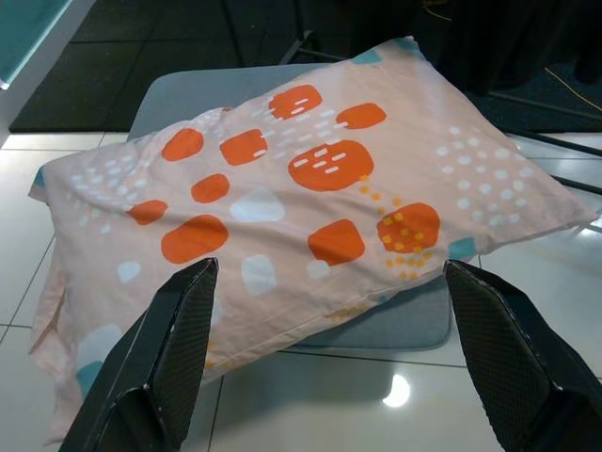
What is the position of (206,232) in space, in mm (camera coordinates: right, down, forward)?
(-100, 12, 406)

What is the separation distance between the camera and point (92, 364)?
1.239ft

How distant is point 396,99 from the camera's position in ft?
1.510

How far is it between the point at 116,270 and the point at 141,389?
0.380 m

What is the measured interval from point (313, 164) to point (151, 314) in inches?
13.93

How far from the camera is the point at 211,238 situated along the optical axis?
40.3 cm

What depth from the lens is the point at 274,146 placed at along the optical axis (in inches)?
17.54

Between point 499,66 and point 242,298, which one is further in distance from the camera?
point 499,66

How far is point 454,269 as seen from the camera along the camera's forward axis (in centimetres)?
11.1

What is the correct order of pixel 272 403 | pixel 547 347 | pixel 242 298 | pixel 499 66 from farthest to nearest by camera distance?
1. pixel 272 403
2. pixel 499 66
3. pixel 242 298
4. pixel 547 347

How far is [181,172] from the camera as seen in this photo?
45.4 centimetres

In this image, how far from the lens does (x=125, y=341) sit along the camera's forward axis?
78mm

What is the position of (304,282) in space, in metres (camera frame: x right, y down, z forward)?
(0.004, 0.063, 0.388)

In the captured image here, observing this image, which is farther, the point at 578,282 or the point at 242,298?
the point at 578,282

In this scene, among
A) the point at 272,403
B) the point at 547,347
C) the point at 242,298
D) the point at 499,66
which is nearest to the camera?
the point at 547,347

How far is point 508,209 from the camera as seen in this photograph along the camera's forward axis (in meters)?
0.403

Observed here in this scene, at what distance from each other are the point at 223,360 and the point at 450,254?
257 millimetres

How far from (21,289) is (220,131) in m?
0.865

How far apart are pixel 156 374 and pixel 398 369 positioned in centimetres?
82.7

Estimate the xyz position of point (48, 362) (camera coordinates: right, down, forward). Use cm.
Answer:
(-30.8, 17.3, 46.6)

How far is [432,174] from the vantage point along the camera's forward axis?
1.345 feet

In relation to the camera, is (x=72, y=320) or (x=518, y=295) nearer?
(x=518, y=295)

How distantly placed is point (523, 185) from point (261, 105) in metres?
0.320
